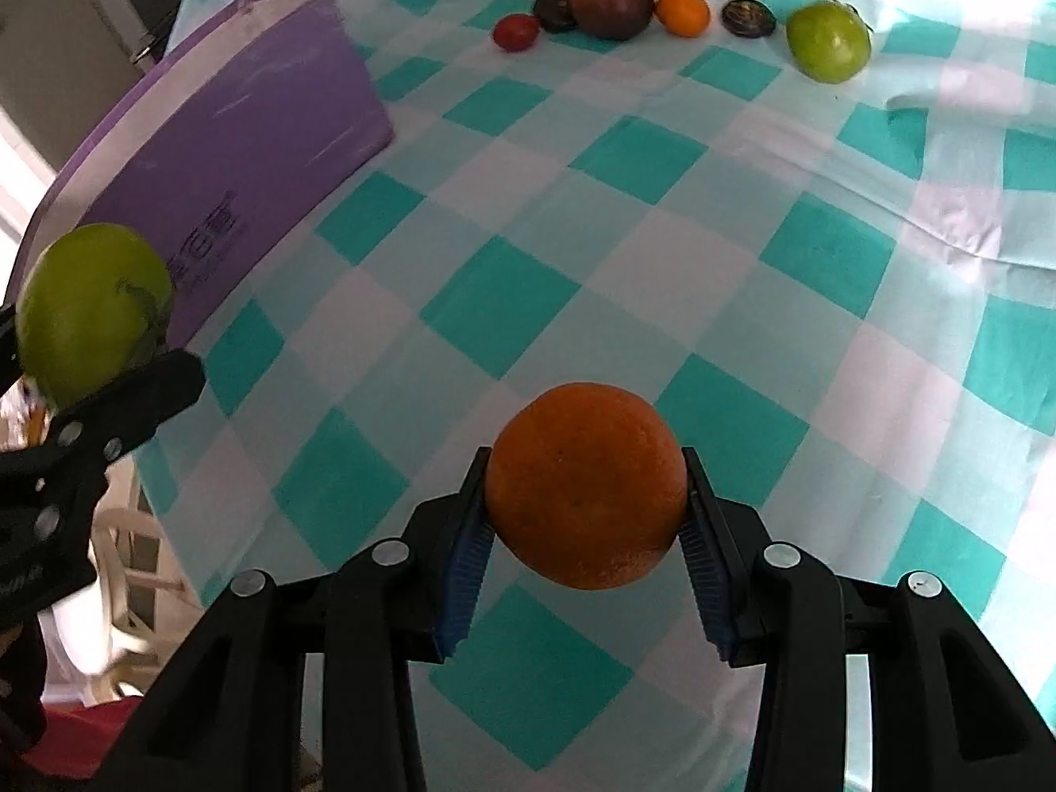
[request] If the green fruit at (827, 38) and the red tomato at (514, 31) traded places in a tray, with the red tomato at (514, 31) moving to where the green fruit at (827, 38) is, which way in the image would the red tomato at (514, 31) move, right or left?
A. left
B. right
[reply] B
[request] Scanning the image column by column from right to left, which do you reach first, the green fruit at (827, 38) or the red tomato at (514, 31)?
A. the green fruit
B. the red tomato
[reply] A
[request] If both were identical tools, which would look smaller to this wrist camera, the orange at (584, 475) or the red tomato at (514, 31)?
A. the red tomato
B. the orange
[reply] A
